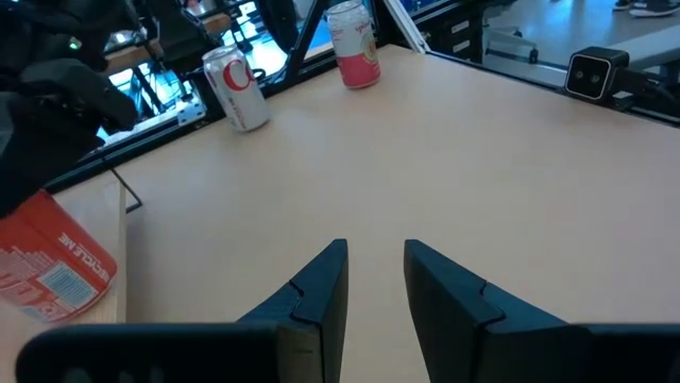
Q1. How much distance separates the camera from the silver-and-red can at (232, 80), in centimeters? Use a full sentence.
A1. The distance between the lens and the silver-and-red can at (232, 80) is 50.5 cm.

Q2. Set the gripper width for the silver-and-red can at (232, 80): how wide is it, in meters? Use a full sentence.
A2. The breadth of the silver-and-red can at (232, 80) is about 0.064 m.

